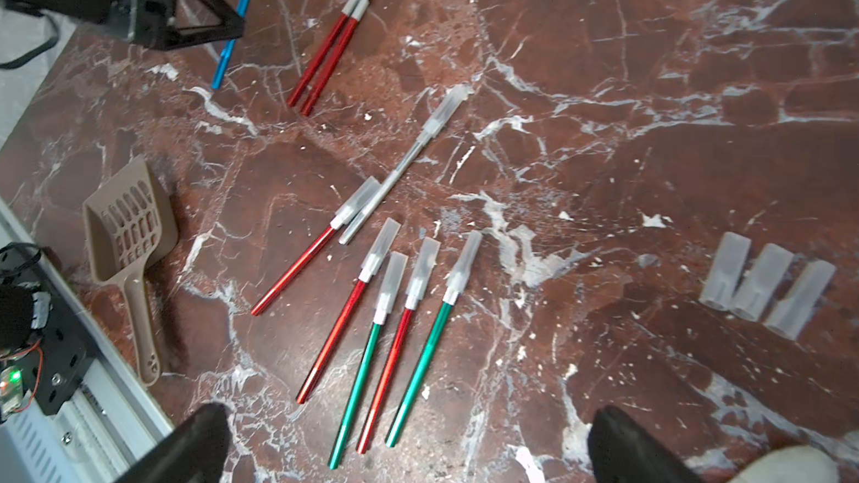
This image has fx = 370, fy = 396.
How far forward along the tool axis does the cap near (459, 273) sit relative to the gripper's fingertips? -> Still 5.6 inches.
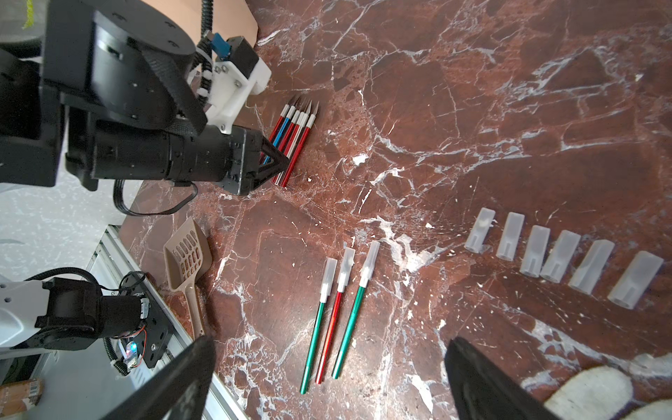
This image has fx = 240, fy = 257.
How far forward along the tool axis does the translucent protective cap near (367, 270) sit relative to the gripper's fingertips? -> Still 5.6 inches.
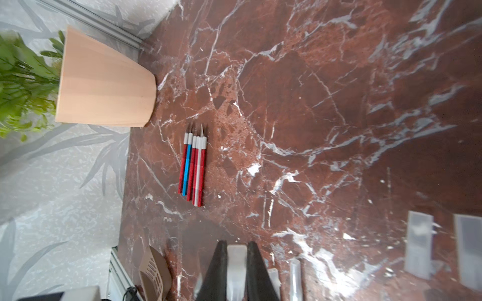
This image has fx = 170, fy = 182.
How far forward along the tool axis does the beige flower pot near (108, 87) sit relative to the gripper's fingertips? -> Still 12.9 inches.
